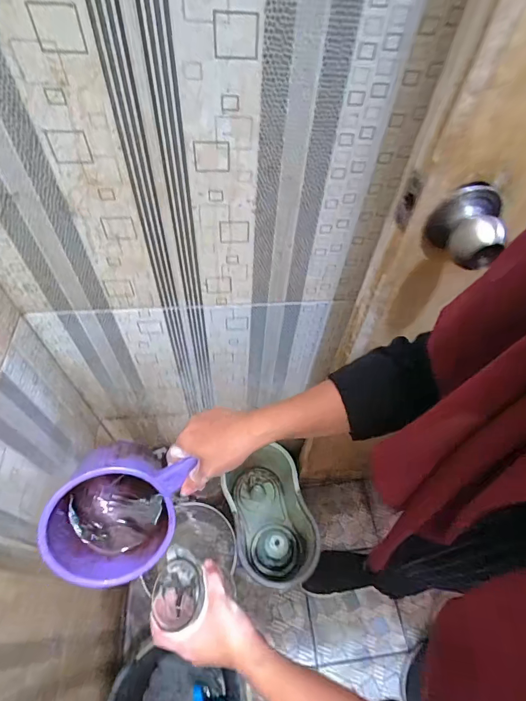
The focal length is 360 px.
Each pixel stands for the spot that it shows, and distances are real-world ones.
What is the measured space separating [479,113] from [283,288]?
0.337m

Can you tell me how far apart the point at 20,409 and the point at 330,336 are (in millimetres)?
541

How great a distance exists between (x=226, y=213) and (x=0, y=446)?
0.441 m

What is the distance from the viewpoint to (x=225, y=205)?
1.487ft

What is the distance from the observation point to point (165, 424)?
0.937 metres

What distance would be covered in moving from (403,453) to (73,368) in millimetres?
622

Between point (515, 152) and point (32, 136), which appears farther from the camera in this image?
point (32, 136)

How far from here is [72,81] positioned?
334 millimetres

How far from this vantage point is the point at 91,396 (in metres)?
0.794

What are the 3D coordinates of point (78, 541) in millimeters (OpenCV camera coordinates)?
(-223, 231, 438)

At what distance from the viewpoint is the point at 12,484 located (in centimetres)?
52.1

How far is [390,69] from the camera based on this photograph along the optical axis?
353mm

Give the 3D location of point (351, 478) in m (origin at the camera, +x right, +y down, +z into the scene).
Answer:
(0.288, 0.416, 1.178)

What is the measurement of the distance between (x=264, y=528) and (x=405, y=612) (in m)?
0.445

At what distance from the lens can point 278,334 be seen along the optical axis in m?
0.684

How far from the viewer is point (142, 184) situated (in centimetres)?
42.5

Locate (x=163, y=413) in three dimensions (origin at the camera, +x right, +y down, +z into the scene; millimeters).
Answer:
(-246, 157, 896)

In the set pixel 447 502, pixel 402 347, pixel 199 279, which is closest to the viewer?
pixel 447 502

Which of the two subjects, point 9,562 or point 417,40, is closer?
point 417,40

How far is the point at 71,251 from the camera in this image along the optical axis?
48.8 centimetres

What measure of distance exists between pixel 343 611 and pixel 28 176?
118.9 centimetres

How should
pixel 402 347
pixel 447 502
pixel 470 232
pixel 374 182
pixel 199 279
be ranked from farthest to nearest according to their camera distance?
pixel 199 279 > pixel 374 182 > pixel 402 347 > pixel 470 232 > pixel 447 502

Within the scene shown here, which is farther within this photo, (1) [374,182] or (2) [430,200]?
(1) [374,182]
